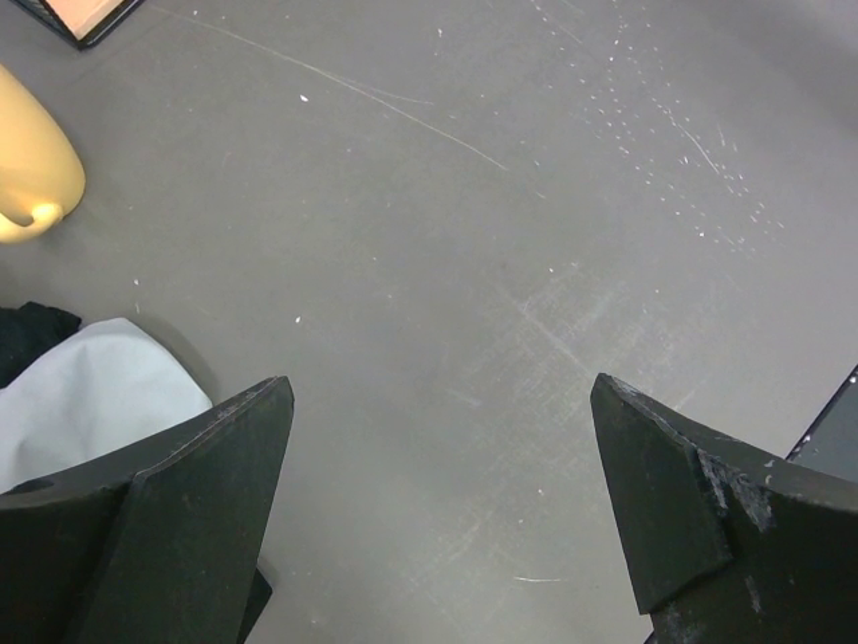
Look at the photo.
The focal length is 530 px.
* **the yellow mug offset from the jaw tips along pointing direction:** 0.17 m
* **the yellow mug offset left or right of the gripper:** Left: 0.23 m
